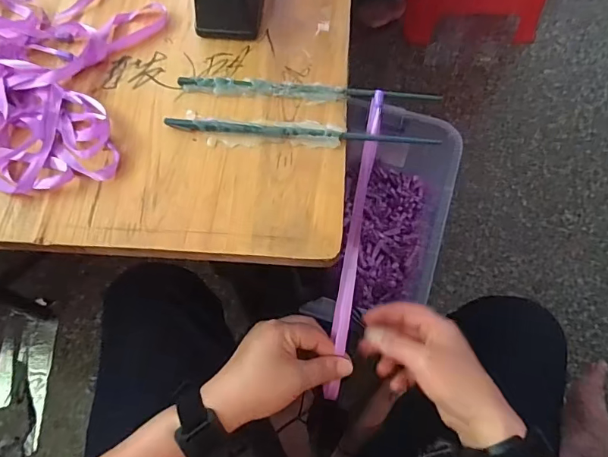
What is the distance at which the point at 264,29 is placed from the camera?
0.454m

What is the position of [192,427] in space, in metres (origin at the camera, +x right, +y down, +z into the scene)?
(-0.088, 0.156, 0.357)

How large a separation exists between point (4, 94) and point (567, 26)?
1646 mm

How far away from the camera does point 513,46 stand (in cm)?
144.3

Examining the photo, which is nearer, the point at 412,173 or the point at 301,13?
the point at 301,13

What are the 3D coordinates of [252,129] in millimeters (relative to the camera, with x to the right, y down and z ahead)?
(-45, -86, 395)

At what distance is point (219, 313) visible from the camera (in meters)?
0.691

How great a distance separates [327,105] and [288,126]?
44 millimetres

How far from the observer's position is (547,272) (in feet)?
3.645

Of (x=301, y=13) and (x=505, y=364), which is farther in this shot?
(x=505, y=364)

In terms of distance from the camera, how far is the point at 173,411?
0.374 metres

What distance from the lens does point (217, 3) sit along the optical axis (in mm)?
404

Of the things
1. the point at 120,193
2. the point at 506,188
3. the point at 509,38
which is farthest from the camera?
the point at 509,38

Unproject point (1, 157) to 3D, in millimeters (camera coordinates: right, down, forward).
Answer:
(-255, -60, 384)

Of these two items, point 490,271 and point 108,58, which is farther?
point 490,271

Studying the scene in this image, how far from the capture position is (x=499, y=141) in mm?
1279

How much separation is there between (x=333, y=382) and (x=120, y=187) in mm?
260

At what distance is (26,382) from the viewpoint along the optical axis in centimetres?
103.2

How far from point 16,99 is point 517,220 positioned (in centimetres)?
112.3

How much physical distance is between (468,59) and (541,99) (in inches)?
9.74

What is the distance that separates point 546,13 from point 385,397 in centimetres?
138.6

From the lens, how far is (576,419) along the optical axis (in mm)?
818

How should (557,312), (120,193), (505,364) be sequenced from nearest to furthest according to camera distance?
1. (120,193)
2. (505,364)
3. (557,312)
